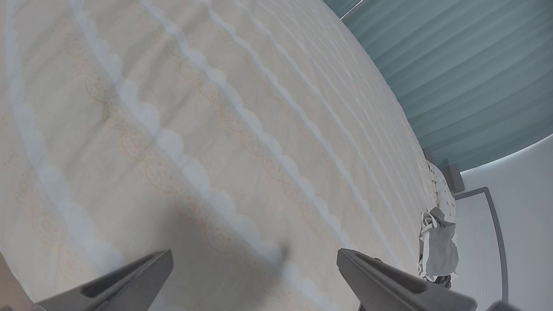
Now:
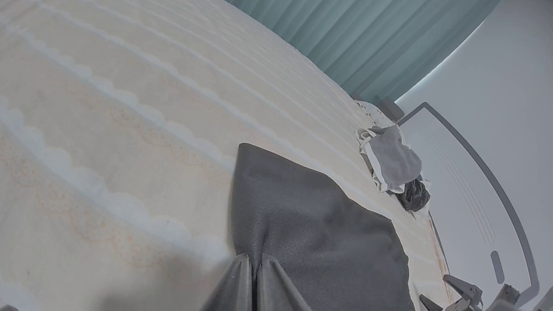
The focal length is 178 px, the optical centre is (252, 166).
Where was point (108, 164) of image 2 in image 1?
[330, 284]
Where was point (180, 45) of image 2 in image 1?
[350, 137]
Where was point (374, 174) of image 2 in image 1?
[421, 260]
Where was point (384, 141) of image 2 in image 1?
[440, 236]
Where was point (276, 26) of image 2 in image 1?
[379, 59]
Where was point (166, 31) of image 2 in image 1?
[338, 109]
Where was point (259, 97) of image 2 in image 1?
[385, 200]
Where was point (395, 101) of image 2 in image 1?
[461, 172]
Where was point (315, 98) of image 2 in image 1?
[407, 180]
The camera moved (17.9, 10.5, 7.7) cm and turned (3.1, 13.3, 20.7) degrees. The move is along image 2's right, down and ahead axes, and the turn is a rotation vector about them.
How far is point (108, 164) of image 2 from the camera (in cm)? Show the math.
In image 1: (330, 284)
Lens distortion: too large to triangulate
Estimated depth ≈ 9.6 cm
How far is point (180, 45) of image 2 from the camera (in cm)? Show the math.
In image 1: (350, 137)
Lens distortion: too large to triangulate
Estimated depth ≈ 22.3 cm
